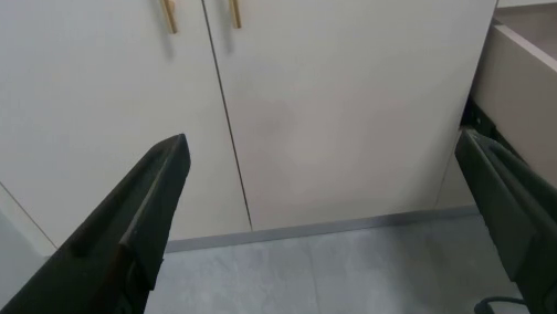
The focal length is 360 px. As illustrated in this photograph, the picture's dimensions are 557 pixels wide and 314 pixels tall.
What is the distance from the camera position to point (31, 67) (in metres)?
0.496

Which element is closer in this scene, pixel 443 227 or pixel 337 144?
pixel 337 144

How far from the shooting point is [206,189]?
2.259ft

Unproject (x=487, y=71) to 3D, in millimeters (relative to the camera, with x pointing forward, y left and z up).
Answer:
(576, -345, 141)

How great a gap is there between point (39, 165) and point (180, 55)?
12.14 inches

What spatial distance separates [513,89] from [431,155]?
0.205 m

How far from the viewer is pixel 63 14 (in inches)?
17.98

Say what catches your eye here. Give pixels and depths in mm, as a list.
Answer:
- cabinet doors (332, 90): 572 mm

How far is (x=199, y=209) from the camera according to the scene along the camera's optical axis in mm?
724

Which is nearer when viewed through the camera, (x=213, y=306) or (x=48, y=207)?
(x=48, y=207)

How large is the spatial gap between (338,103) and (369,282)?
17.79 inches

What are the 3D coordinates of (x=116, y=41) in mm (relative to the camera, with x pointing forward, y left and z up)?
(485, 211, 151)

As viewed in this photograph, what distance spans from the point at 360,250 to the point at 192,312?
1.351ft

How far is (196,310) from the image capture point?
80.5 centimetres

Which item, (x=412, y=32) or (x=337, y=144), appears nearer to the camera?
(x=412, y=32)

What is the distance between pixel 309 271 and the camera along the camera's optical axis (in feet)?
2.792

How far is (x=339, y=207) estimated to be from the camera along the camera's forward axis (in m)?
0.769

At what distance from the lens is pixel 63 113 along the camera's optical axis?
546 millimetres
